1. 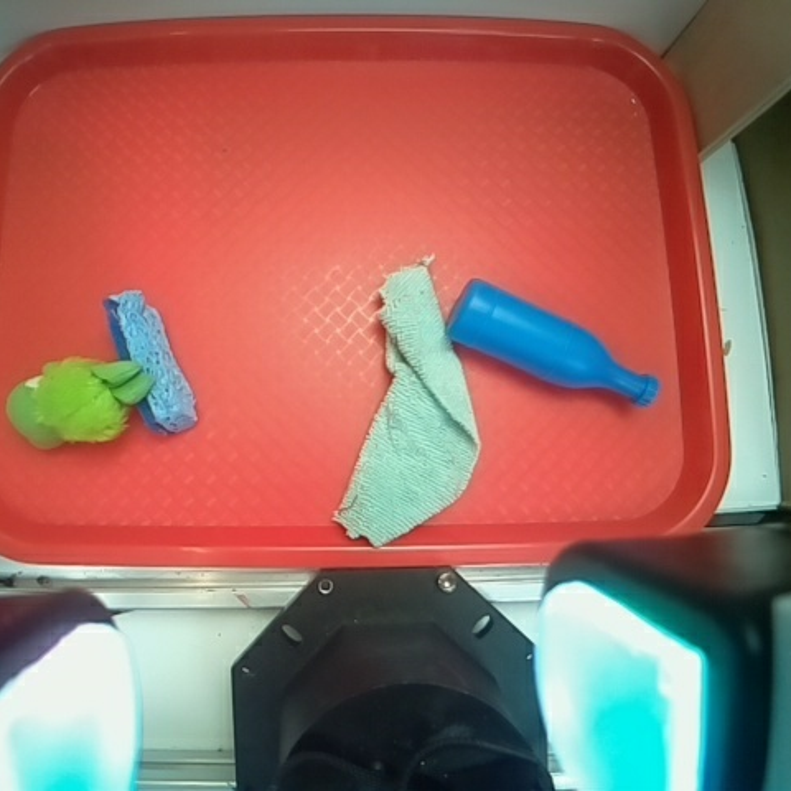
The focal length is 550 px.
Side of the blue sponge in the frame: left.
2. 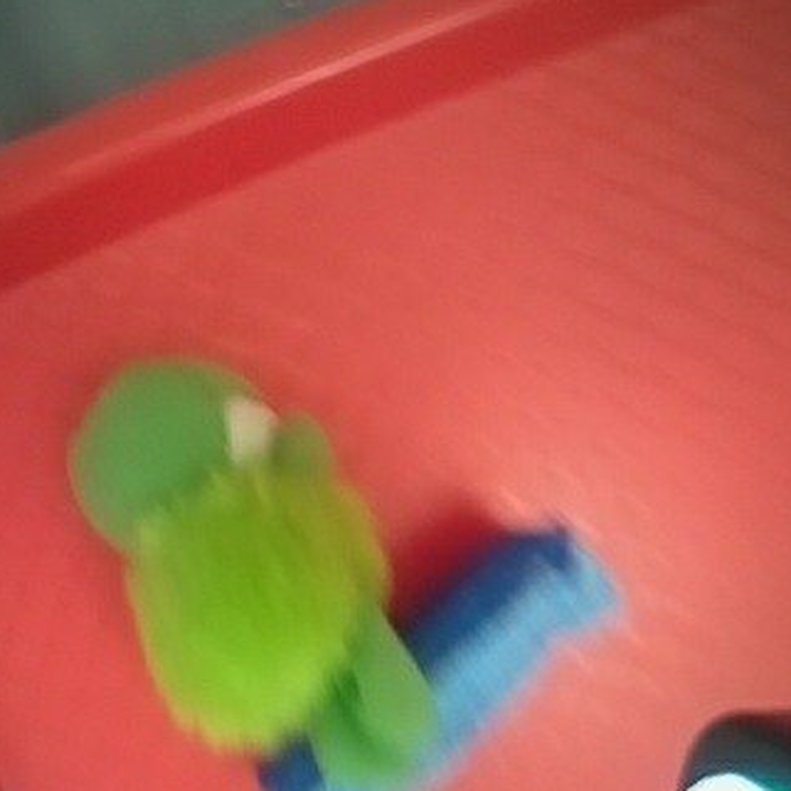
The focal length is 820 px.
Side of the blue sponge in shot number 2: right.
